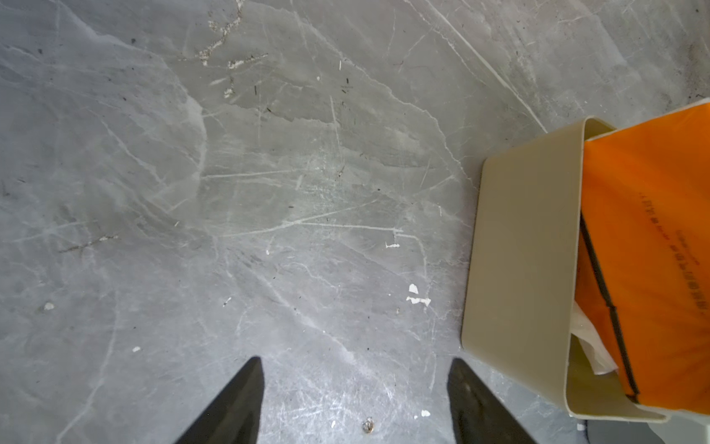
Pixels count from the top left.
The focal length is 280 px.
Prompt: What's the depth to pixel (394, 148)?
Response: 0.241 metres

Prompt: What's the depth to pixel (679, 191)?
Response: 0.175 metres

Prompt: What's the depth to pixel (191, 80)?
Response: 0.188 metres

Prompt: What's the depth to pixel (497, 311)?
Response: 0.223 metres

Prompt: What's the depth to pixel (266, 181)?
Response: 0.202 metres

